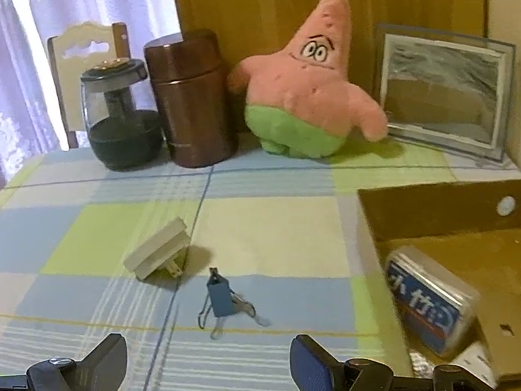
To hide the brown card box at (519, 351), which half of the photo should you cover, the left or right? Right.
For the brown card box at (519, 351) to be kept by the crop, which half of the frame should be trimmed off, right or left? Left.
